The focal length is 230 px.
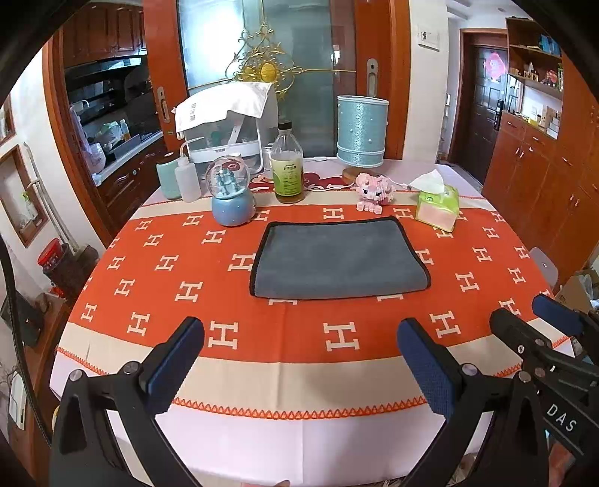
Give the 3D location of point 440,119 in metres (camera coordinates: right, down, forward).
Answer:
(0.539, -0.509, 0.641)

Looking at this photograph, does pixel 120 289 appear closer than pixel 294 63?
Yes

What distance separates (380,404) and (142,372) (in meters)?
0.28

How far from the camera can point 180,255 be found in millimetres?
446

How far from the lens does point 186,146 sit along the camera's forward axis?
626mm

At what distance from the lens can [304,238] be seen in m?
0.45

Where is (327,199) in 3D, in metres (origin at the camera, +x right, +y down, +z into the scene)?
(0.073, -0.135, 0.564)

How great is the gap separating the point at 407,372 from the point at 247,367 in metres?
0.22

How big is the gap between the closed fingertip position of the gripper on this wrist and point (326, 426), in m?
0.20

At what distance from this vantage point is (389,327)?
1.018 feet

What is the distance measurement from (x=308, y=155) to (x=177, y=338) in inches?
33.69

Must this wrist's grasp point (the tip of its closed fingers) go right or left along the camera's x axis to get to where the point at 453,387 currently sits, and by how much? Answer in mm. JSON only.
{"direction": "right", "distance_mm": 55}

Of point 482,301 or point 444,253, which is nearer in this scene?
point 482,301

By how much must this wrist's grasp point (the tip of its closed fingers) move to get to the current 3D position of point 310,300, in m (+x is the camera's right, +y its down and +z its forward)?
(0.020, 0.038, 0.225)

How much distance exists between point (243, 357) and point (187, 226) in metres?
0.37

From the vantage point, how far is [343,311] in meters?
0.34

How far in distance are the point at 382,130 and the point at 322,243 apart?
344 millimetres

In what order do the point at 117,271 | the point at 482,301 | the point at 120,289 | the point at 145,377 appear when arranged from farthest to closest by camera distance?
the point at 117,271 > the point at 120,289 > the point at 482,301 > the point at 145,377

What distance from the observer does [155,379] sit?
0.06 meters

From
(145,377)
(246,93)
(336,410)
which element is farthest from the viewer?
(246,93)

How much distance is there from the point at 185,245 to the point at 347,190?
429mm

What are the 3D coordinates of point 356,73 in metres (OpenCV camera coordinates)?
(0.197, -0.610, 0.586)

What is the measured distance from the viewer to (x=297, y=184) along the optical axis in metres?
0.52

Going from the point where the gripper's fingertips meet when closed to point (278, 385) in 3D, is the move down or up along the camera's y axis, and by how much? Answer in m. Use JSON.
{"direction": "down", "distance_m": 0.134}

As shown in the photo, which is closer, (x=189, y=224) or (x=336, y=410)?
(x=336, y=410)

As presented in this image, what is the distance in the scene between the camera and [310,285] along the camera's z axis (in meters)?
0.35

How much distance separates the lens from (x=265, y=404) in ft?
0.80
